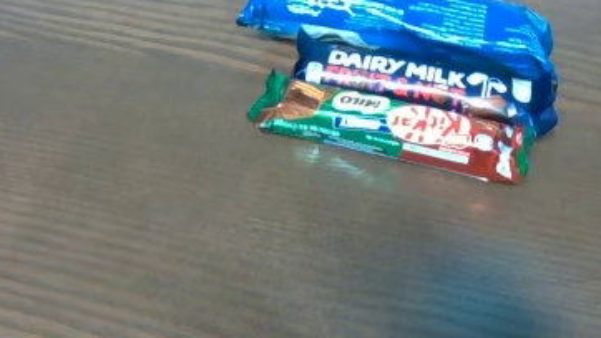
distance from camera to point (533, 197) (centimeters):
25.3
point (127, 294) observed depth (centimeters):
22.9
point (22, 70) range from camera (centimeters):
32.3
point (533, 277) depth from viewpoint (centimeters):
22.5
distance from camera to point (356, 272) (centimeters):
23.1
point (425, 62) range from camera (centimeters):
28.6
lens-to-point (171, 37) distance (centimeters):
33.9
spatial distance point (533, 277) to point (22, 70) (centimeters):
29.3
